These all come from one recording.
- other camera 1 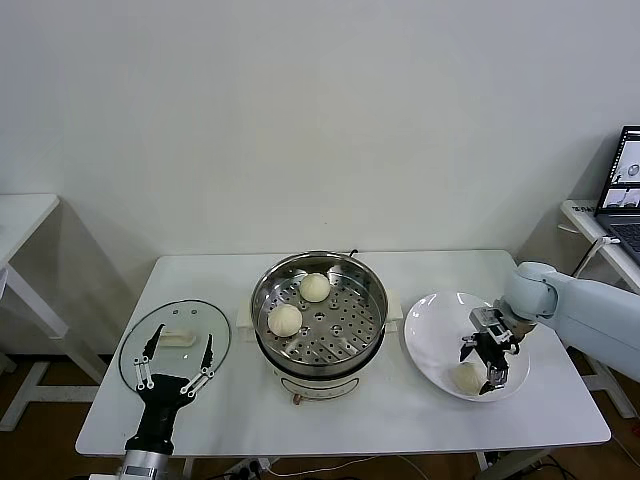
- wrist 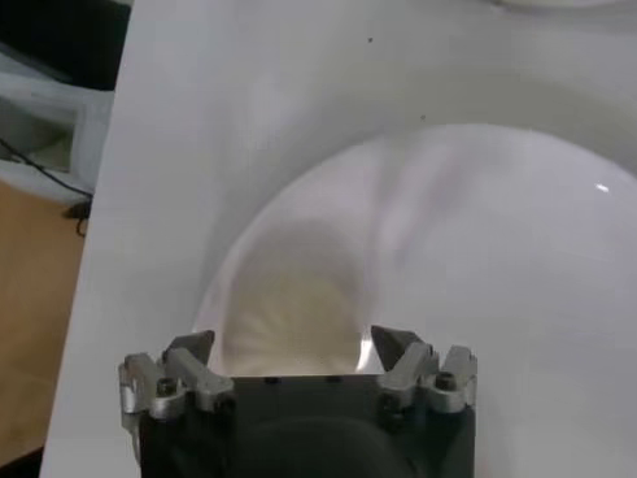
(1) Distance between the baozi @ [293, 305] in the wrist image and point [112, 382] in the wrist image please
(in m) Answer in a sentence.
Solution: From the baozi @ [293, 305] in the wrist image to point [112, 382] in the wrist image it is 0.129 m.
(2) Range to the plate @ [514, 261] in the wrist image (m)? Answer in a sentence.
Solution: Seen from the camera, the plate @ [514, 261] in the wrist image lies at a depth of 0.268 m.
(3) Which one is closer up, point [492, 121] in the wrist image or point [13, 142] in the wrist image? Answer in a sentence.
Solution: When point [492, 121] in the wrist image and point [13, 142] in the wrist image are compared by distance to the camera, the closer is point [492, 121] in the wrist image.
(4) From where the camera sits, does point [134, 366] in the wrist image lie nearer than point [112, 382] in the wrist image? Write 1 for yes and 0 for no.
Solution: 1
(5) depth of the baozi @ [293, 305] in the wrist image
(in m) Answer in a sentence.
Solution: The camera is separated from the baozi @ [293, 305] in the wrist image by 0.255 m.
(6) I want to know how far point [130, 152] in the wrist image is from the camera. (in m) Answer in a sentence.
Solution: The distance from the camera to point [130, 152] in the wrist image is 0.273 m.
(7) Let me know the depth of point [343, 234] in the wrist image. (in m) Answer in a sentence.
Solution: The distance from the camera to point [343, 234] in the wrist image is 0.260 m.
